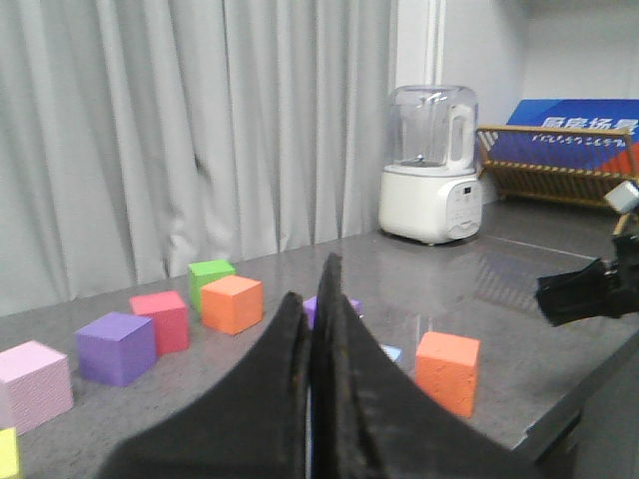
**Putting the yellow cube @ (x=10, y=438) and the large orange cube @ (x=234, y=298) in a lunchbox without changing their sideways order in the image, on which side does the yellow cube @ (x=10, y=438) end up: left or right?
(A) left
(B) right**
(A) left

**With one ping from a sonar on the camera, would it pick up the echo off the yellow cube @ (x=10, y=438) after the one off the large orange cube @ (x=234, y=298)?
(A) yes
(B) no**
(B) no

**Using a heat-style depth colormap where near is light and far is dark, would the large orange cube @ (x=234, y=298) or the yellow cube @ (x=10, y=438) be the darker patch? Select the large orange cube @ (x=234, y=298) or the yellow cube @ (x=10, y=438).
(A) the yellow cube
(B) the large orange cube**
(B) the large orange cube

